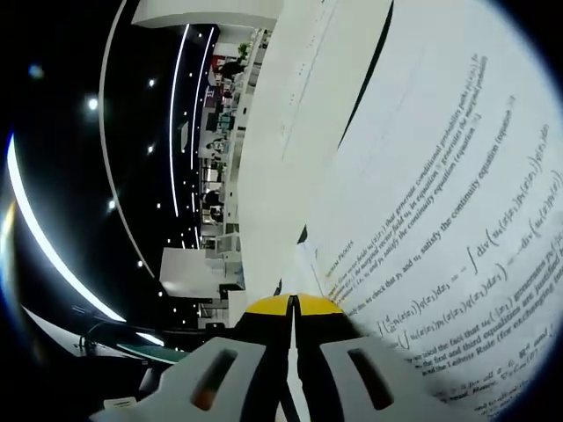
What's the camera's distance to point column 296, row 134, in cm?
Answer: 18.8 centimeters
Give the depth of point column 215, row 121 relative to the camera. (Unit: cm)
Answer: 453.7 centimeters
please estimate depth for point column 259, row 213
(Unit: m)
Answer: 0.347 meters
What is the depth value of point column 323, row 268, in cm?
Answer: 10.9 centimeters
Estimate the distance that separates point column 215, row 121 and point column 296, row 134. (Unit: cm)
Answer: 546.7 centimeters
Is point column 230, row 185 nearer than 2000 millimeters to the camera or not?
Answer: No
